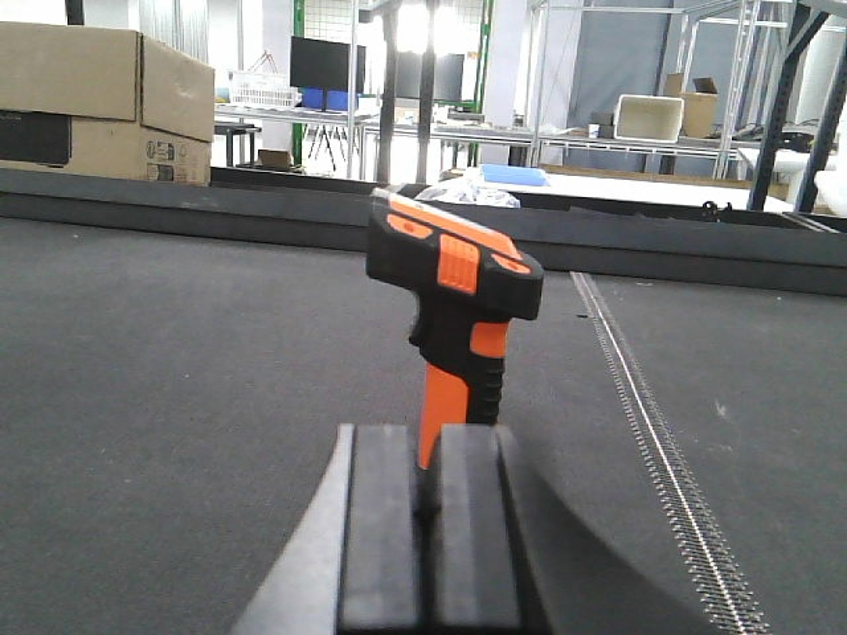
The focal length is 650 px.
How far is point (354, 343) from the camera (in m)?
0.637
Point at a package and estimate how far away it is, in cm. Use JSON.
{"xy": [98, 102], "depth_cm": 98.7}
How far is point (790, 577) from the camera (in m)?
0.355
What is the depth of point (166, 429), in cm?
46.3
